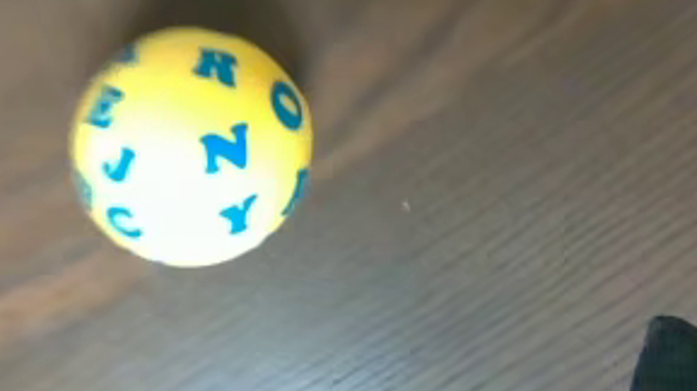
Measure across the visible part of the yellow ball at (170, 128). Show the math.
True size ~ 6.1 cm
Endpoints: (107, 65), (273, 231)
Size in pixels = sqrt((273 - 107)**2 + (231 - 65)**2) = 235 px
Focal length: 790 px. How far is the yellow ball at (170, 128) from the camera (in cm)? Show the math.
Depth = focal length * true size / size in pixels = 790 * 6.1 / 235 = 20.5 cm
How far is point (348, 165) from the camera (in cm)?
25.2
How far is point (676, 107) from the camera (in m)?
0.24
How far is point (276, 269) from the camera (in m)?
0.25
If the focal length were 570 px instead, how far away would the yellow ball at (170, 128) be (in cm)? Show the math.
Depth = focal length * true size / size in pixels = 570 * 6.1 / 235 = 14.8 cm
